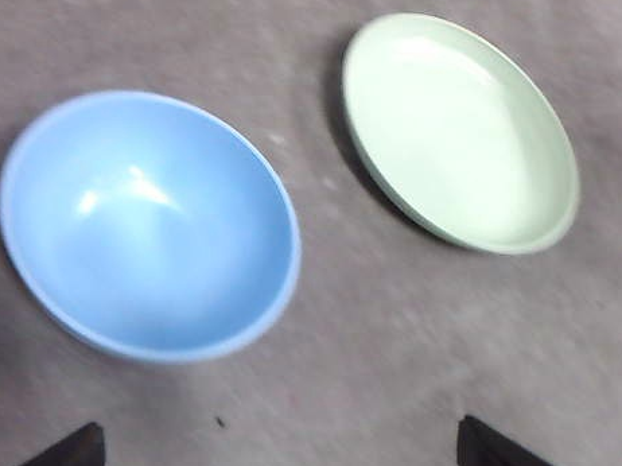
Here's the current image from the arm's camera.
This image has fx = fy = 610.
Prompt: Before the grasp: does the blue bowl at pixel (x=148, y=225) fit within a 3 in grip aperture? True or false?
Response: false

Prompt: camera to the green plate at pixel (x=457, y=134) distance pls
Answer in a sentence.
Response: Its depth is about 18.6 in.

